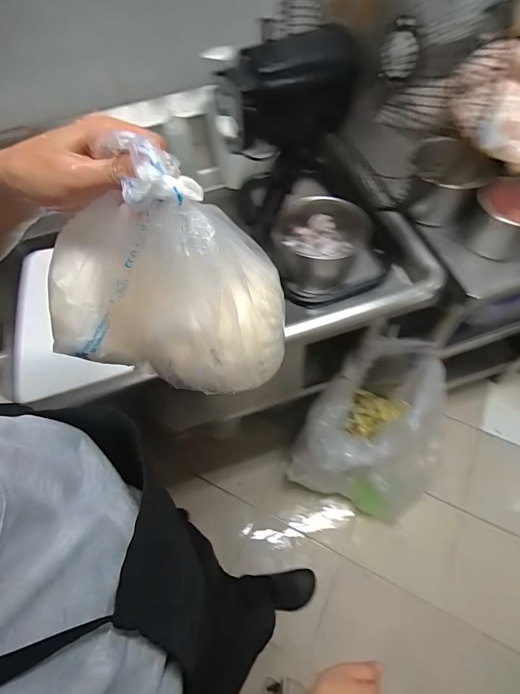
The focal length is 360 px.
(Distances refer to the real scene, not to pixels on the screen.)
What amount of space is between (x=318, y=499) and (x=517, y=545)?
0.616m

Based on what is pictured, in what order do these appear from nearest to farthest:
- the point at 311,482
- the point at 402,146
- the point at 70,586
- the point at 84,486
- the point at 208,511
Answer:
the point at 70,586, the point at 84,486, the point at 402,146, the point at 311,482, the point at 208,511

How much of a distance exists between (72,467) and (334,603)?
1.105 meters

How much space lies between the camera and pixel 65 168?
0.227m

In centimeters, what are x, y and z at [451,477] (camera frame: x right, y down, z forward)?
(64.7, 43.9, 121.7)

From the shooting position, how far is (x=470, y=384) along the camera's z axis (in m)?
1.369

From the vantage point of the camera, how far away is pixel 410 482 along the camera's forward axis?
40.99 inches

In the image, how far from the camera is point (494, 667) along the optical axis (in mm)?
961

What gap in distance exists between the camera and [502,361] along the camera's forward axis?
1.248 m

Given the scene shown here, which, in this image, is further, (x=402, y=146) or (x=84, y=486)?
(x=402, y=146)

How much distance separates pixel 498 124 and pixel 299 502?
1.133 m

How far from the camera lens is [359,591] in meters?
1.092

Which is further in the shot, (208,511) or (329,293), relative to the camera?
(208,511)

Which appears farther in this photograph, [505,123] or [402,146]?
[402,146]

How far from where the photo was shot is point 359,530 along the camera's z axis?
1186 mm

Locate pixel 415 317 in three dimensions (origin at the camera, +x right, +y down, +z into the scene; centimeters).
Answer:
(35.5, -6.7, 82.2)

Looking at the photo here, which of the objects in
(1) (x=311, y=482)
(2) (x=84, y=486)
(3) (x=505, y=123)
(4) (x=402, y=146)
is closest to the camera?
(2) (x=84, y=486)

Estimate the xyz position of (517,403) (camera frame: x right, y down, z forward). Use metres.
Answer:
(0.956, 0.210, 1.339)

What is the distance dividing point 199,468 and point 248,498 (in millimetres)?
207

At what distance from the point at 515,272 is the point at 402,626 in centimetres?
101.5

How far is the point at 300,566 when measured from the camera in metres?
1.137

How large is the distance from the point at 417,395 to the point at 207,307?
0.813 m

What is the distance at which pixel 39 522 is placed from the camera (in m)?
0.233
